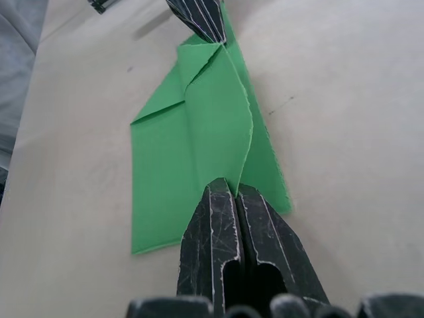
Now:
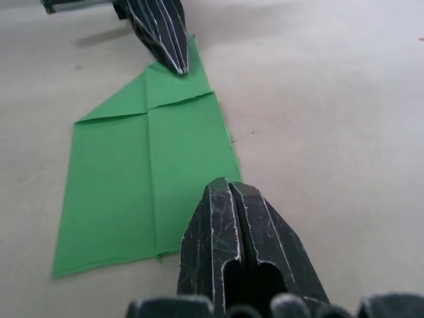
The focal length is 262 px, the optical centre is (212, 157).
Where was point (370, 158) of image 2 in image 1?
out of view
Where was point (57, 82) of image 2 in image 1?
[118, 84]
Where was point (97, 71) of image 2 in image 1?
[147, 65]
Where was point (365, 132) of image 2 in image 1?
out of view
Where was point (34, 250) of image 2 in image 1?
[118, 233]
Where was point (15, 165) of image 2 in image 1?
[98, 164]
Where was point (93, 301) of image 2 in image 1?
[162, 274]
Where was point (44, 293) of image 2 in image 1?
[128, 267]
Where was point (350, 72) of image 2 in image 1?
out of view
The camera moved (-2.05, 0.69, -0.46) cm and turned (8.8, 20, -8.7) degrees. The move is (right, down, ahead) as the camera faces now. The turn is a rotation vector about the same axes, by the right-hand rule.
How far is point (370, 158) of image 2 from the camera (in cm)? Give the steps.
Same point in image 1: out of view, so can't triangulate
Depth by eye: about 11.6 cm
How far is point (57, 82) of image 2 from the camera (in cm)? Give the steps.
Same point in image 1: (118, 84)
Lens distortion: small
With the camera's turn undone = (118, 84) rotated by (-8.8, -20, 8.7) degrees = (14, 93)
Shift in x = 14 - 57 = -43 px
Pixels from centre = 14 - 212 = -198 px
Depth = (focal length * move right - pixels from centre * move ahead) / shift = (262 * (-2.05) - (-198) * (-0.46)) / (-43) = (-537.1 - 91.08) / (-43) = -628.18 / (-43) = 14.6 cm
